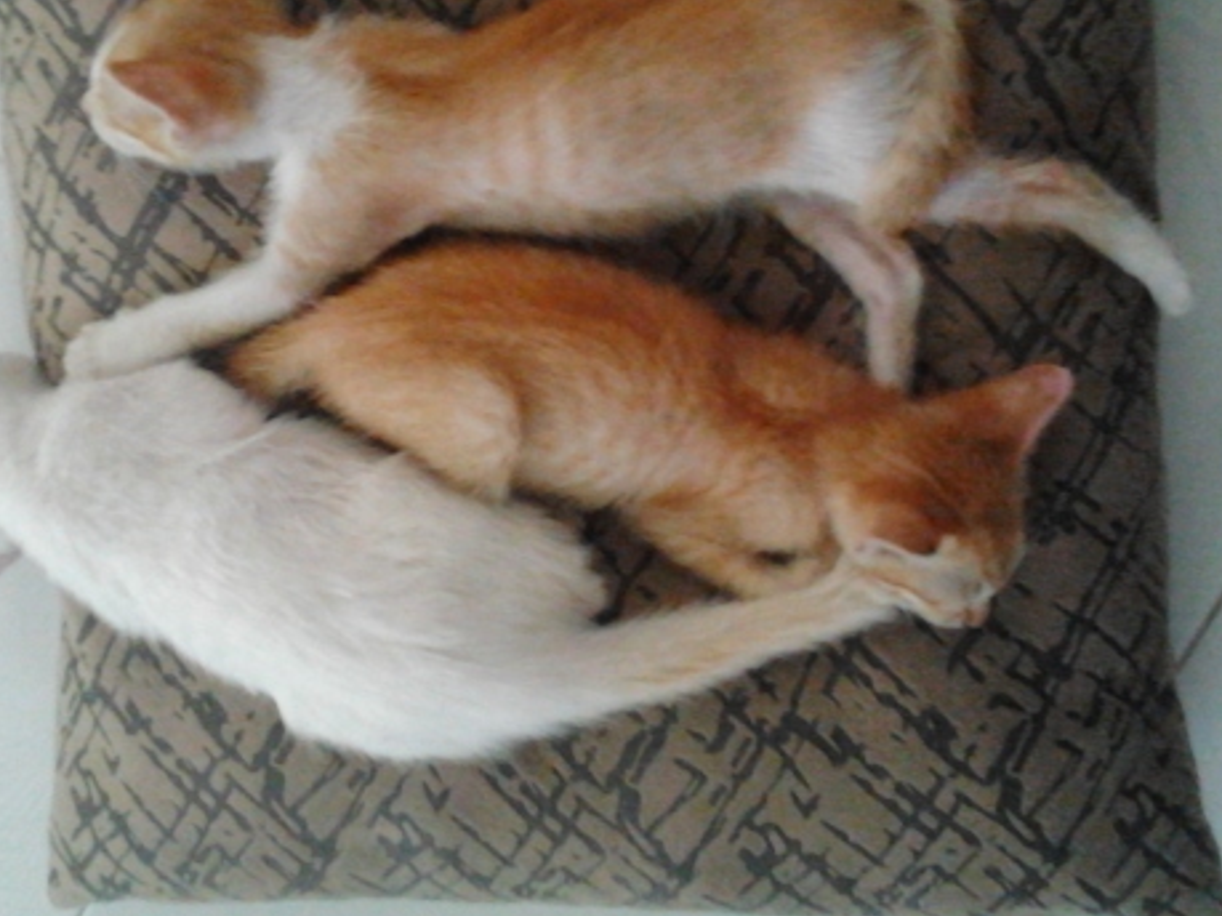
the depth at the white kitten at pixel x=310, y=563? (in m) 0.575 m
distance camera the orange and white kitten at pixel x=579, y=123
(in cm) 56.0 cm
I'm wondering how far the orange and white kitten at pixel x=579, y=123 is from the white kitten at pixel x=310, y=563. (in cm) 16.9 cm
